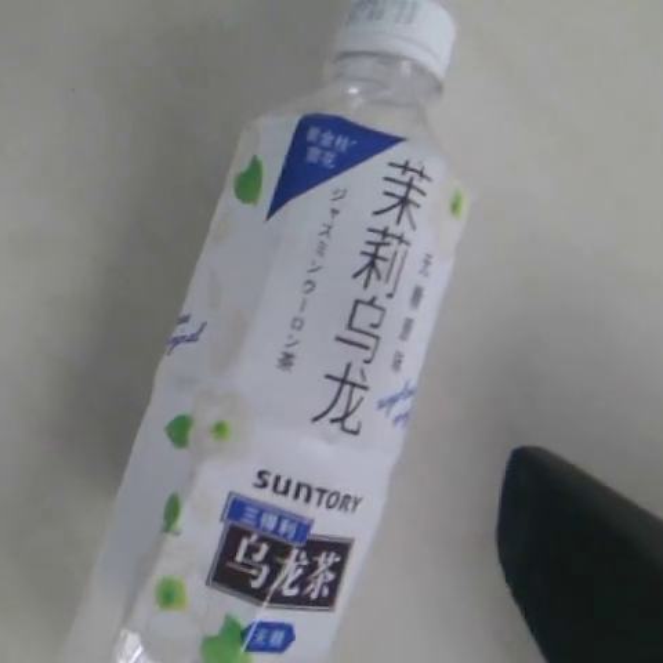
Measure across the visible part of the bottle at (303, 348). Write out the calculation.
Real span ≈ 5.8 cm
Opposite edges: (183, 309), (415, 385)
Span in the image = sqrt((415 - 183)^2 + (385 - 309)^2) = 244 px
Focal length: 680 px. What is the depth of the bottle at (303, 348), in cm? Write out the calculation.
Depth = focal length * real span / span in the image = 680 * 5.8 / 244 = 16.2 cm
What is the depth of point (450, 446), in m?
0.21
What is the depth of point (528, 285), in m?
0.22
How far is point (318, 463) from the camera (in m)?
0.15
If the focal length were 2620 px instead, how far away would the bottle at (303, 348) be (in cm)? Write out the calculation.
Depth = focal length * real span / span in the image = 2620 * 5.8 / 244 = 62.3 cm
